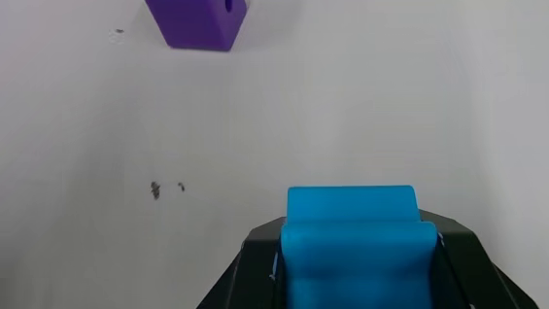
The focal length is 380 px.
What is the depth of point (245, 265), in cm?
6.6
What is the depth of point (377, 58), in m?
0.16
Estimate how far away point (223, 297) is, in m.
0.06
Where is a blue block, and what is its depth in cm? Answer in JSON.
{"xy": [356, 261], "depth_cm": 7.1}
